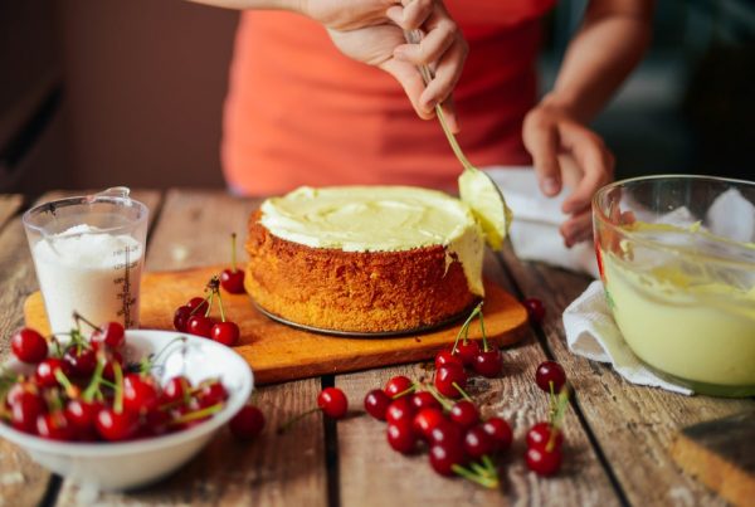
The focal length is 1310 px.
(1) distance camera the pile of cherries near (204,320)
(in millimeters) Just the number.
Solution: 1073
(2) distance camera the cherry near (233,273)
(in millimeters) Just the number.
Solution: 1181
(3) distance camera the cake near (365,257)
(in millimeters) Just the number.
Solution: 1069
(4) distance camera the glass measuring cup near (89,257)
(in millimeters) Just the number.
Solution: 1024
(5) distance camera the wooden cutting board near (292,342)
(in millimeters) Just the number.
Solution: 1069
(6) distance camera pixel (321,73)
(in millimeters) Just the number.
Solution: 1474
